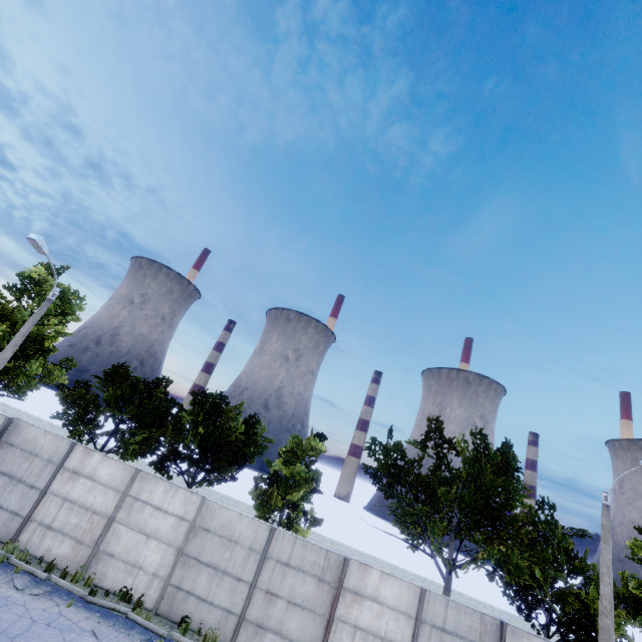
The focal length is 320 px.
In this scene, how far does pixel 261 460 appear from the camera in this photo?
75938 mm

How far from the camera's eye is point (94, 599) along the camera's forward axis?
408 inches

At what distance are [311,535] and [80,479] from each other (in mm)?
26173

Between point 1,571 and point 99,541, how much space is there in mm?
2570

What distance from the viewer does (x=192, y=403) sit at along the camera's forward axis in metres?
18.5

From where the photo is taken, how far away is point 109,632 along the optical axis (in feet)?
30.8

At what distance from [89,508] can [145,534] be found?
7.93ft

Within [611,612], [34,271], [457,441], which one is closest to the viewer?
[611,612]

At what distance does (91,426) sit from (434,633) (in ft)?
54.6

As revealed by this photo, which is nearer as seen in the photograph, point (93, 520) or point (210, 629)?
point (210, 629)

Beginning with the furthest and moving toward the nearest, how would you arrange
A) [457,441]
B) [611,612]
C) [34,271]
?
1. [34,271]
2. [457,441]
3. [611,612]

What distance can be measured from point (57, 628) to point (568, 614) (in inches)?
904

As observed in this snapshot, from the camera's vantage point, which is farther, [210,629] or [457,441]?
[457,441]

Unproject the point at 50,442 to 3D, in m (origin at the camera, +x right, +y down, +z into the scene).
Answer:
(-10.92, 4.92, 12.96)

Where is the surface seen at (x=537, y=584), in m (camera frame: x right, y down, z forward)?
(10.66, 12.99, 15.84)

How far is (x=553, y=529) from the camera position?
45.3 feet

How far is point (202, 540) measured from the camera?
1179 centimetres

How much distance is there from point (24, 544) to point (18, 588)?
249 centimetres

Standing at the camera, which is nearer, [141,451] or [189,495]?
[189,495]

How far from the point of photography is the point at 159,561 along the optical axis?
1158 centimetres

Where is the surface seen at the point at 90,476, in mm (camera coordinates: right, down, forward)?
(-8993, 6093, 12539)

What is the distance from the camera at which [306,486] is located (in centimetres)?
1625

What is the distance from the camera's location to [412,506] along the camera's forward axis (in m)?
16.9
